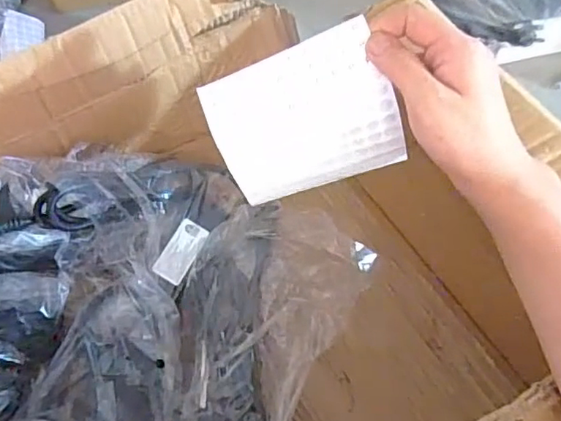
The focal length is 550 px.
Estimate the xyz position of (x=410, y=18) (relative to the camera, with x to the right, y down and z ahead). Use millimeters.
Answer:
(83, -124, 352)

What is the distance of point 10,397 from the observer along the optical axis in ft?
1.411

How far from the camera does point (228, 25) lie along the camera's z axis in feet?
1.800

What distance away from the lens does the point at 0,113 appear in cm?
47.6

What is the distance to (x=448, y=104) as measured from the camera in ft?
1.090

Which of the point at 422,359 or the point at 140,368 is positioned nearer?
the point at 140,368

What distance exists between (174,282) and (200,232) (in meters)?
0.054

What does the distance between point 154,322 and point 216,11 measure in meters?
0.307

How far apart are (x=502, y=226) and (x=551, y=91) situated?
40.6cm

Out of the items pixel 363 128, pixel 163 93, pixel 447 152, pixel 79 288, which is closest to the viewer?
pixel 447 152

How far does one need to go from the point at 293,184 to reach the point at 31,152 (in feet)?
0.900

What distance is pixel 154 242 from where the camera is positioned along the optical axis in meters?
0.520

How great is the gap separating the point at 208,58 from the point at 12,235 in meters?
0.261

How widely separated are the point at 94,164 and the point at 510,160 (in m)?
0.357

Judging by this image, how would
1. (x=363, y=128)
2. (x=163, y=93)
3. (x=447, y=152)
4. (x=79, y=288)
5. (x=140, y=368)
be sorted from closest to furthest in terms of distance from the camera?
(x=447, y=152) < (x=363, y=128) < (x=140, y=368) < (x=79, y=288) < (x=163, y=93)

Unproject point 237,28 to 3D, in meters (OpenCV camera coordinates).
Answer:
(-0.046, -0.190, 0.553)

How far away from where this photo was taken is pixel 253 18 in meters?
0.551

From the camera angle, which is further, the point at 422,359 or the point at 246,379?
the point at 422,359

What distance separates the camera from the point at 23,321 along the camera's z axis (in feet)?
1.531

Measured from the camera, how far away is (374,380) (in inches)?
20.22

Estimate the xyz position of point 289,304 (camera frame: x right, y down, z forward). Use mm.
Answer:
(5, 74, 452)

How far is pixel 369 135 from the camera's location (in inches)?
15.62
